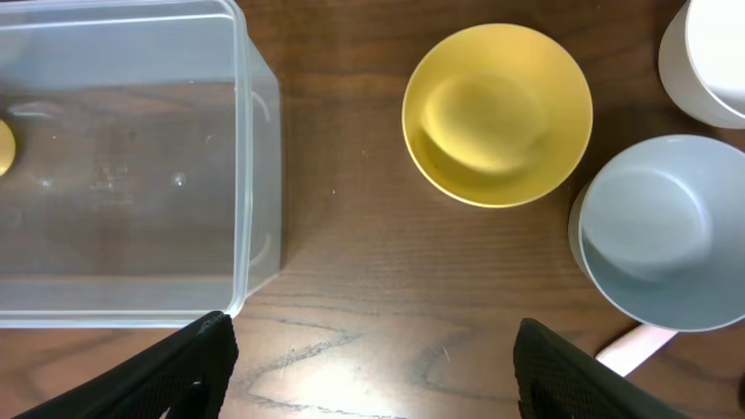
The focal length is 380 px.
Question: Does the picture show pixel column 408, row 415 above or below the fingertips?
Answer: Below.

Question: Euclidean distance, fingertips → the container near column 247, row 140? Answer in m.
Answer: 0.150

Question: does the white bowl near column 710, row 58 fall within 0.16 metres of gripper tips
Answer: Nope.

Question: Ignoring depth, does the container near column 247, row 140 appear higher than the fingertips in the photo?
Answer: Yep.

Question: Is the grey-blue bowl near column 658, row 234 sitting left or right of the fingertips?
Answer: right

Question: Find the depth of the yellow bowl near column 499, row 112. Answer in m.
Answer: 0.283

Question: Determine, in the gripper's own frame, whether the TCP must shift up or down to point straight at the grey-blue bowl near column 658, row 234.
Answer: down

